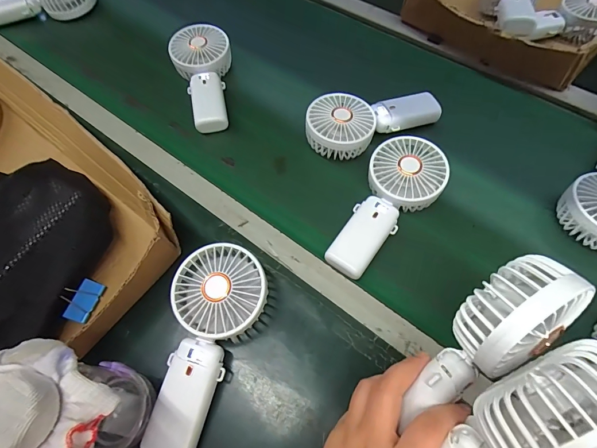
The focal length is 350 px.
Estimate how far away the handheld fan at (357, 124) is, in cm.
46.5
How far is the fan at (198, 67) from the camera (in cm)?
51.3
